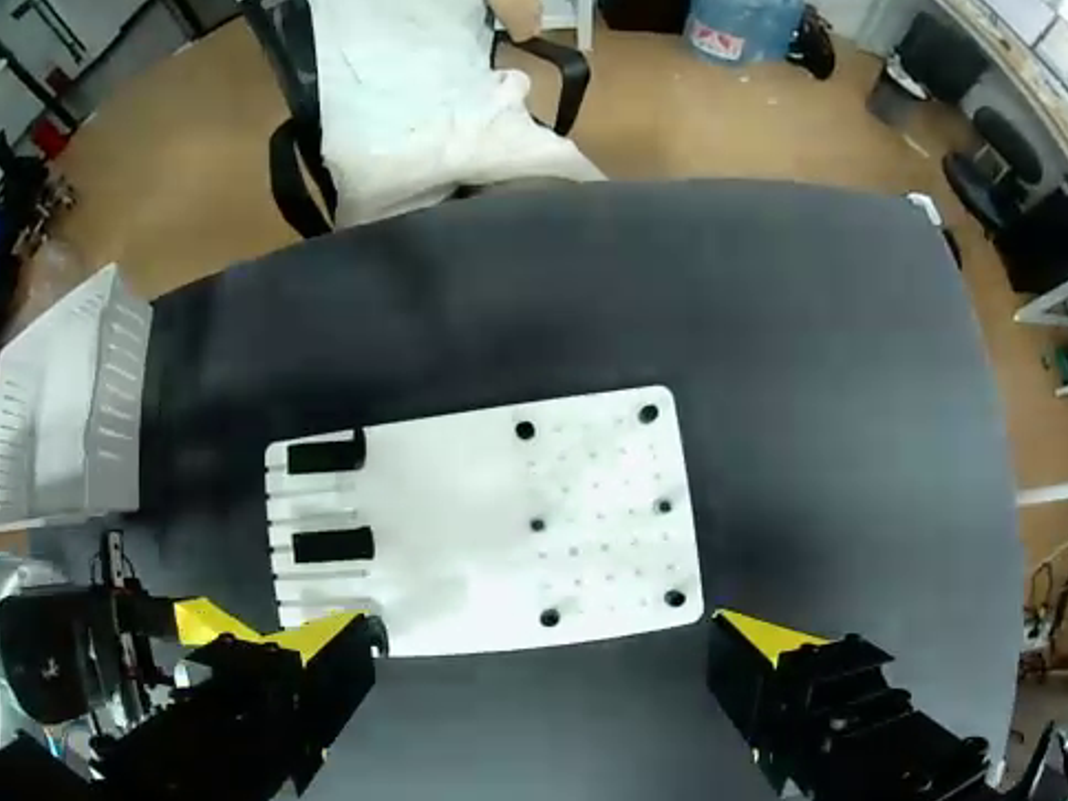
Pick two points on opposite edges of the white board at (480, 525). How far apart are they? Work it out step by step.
Real size ≈ 15.7 cm
Opposite edges: (465, 414), (497, 650)
Size in pixels = √((497 − 465)² + (650 − 414)²) = 238 px
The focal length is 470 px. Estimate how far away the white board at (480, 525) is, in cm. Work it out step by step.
Depth = focal length × real size ÷ size in pixels = 470 × 15.7 ÷ 238 = 31.0 cm
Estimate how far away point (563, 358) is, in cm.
31.7
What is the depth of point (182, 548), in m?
0.301
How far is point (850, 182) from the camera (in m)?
1.183
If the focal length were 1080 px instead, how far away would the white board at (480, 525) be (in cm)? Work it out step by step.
Depth = focal length × real size ÷ size in pixels = 1080 × 15.7 ÷ 238 = 71.2 cm
